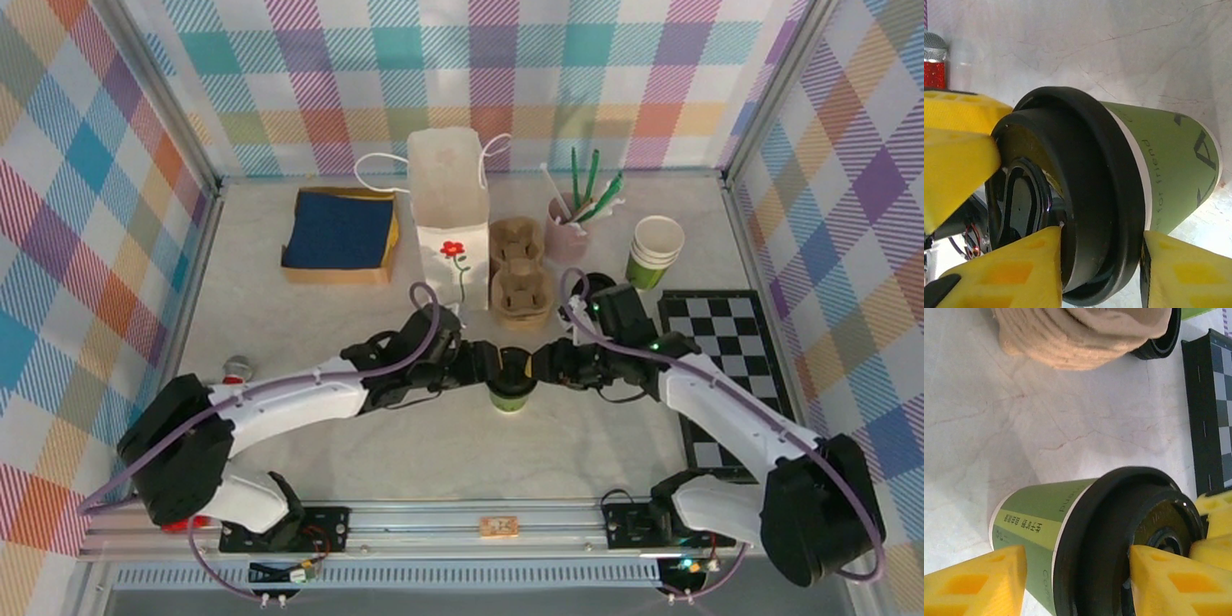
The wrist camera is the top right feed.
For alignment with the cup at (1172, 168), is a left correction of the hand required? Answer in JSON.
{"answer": false}

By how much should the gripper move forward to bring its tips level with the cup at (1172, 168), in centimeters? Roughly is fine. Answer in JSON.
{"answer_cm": 3}

